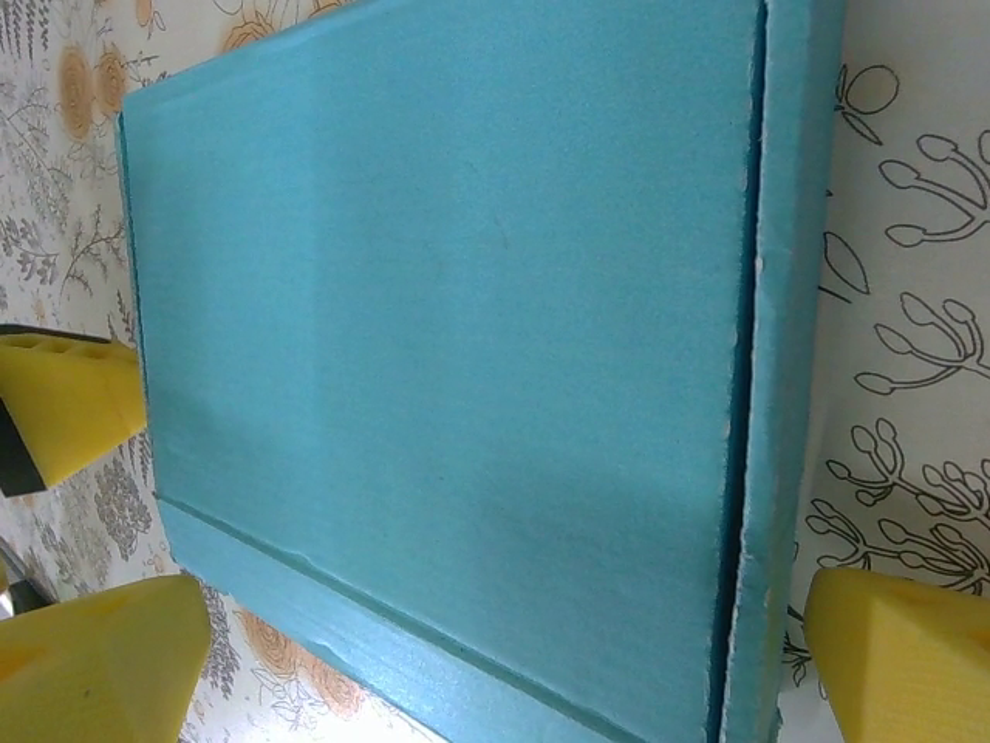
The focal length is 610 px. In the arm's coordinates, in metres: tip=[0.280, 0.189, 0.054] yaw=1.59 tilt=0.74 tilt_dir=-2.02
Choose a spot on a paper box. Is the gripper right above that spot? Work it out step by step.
Paper box: pixel (475, 256)
Going straight down, the gripper lands at: (557, 568)
Error right in the picture ≈ -0.016 m
Error up in the picture ≈ 0.053 m
Picture right, in the arm's axes = (cos(yaw), sin(yaw)) = (cos(1.59), sin(1.59)) = (-0.019, 1.000)
Picture up, in the arm's axes = (-sin(yaw), cos(yaw)) = (-1.000, -0.019)
Move = error right · picture right + error up · picture up = -0.016 · (-0.019, 1.000) + 0.053 · (-1.000, -0.019) = (-0.053, -0.017) m
Target = tip + move = (0.280, 0.189) + (-0.053, -0.017) = (0.227, 0.172) m
Length of the move = √((-0.053)² + (-0.017)²) = 0.056 m
Lined up (within 0.02 m)? 0.056 ≥ 0.02, so no
